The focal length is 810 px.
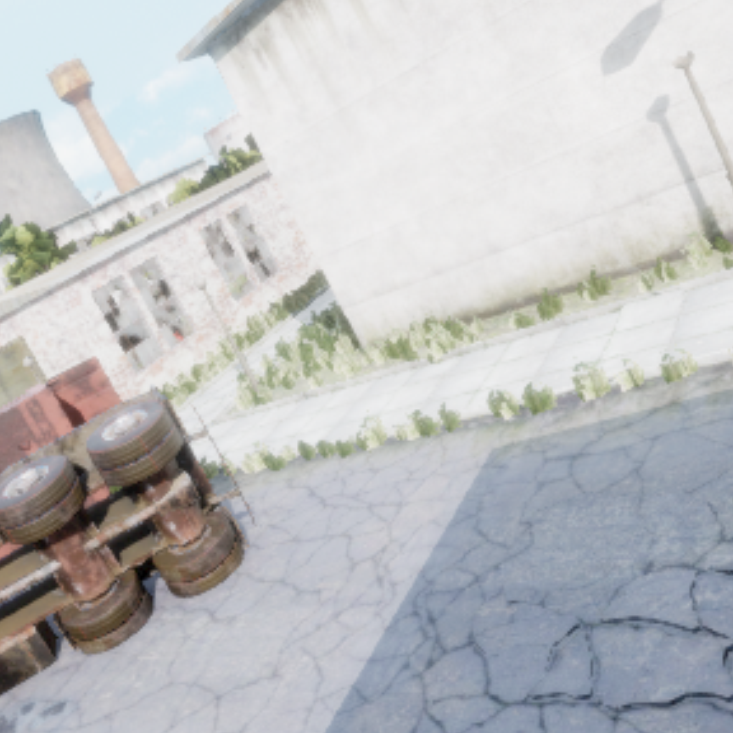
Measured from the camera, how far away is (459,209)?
1716 cm

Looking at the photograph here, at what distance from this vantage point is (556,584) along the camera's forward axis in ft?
28.1

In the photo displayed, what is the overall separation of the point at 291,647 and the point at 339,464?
4.87m

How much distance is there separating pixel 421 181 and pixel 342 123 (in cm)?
207

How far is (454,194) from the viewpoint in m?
17.0

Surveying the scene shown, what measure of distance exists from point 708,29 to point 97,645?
13387mm

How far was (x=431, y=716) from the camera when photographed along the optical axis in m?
7.53

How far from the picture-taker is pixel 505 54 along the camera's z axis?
15473 millimetres

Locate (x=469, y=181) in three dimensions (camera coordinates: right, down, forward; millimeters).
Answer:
(1858, -3695, 16813)

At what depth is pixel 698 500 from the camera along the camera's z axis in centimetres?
892

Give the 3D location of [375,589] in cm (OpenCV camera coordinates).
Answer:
(0, 258, 987)

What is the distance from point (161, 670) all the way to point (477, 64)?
1191 cm

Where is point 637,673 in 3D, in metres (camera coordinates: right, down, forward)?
(2.00, 2.38, 7.08)

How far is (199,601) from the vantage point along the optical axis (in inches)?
451

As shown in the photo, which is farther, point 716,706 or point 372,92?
point 372,92

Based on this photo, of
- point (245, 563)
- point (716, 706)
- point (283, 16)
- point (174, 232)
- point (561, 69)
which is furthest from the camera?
point (174, 232)

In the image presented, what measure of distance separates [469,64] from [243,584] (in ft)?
34.0

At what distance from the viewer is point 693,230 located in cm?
1573

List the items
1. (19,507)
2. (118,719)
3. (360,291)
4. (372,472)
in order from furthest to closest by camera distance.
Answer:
(360,291) → (372,472) → (19,507) → (118,719)

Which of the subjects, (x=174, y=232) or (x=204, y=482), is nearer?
(x=204, y=482)

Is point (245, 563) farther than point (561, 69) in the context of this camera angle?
No

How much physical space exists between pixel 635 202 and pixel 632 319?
2.78 meters

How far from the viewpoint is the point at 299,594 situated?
10.5 metres
